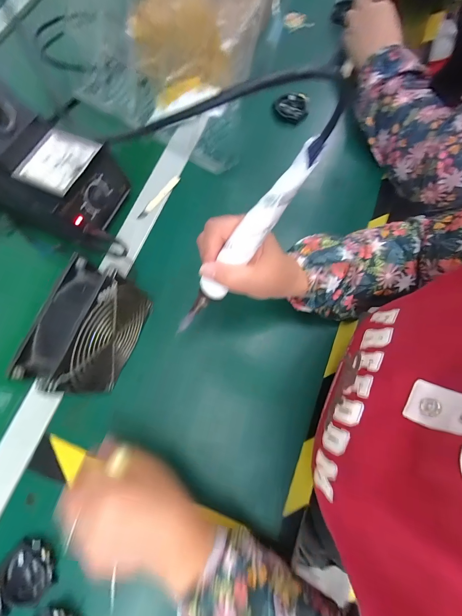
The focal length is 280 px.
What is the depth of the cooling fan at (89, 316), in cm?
28.5
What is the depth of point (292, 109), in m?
0.438
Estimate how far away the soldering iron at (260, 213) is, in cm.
21.8
